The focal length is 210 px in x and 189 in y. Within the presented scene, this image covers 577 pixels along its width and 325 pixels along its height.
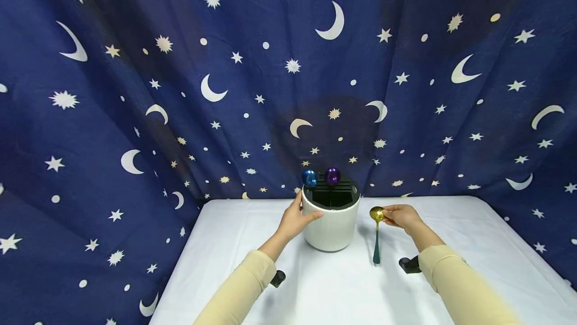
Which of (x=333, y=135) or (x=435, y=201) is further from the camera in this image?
(x=435, y=201)

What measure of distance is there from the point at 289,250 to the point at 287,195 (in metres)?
0.218

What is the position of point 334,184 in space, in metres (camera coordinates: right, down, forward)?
(0.138, 0.064, 0.536)

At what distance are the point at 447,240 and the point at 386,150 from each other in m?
0.335

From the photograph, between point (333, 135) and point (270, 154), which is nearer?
point (333, 135)

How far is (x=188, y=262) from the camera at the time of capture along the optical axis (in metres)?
0.630

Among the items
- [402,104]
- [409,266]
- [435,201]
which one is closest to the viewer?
[409,266]

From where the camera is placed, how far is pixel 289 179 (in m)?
0.720

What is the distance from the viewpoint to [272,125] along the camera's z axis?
23.15 inches

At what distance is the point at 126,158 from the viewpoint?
18.52 inches

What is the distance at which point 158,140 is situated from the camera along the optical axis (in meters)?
0.626

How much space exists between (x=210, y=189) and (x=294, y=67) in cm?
57.9

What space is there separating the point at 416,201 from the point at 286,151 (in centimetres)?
49.8

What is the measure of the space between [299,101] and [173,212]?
1.682ft

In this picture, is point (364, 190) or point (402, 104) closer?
point (402, 104)

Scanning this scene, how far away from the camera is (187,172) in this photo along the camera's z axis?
0.757m

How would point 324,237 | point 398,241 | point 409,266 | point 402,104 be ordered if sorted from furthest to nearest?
1. point 398,241
2. point 324,237
3. point 402,104
4. point 409,266

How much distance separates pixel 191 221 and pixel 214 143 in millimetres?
325

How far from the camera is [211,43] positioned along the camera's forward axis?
461 millimetres

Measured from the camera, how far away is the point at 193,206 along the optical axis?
0.769m

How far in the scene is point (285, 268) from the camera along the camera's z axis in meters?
0.584

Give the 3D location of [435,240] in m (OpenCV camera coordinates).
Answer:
(0.308, 0.174, 0.420)

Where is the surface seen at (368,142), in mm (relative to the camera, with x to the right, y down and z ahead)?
(248, -61, 591)
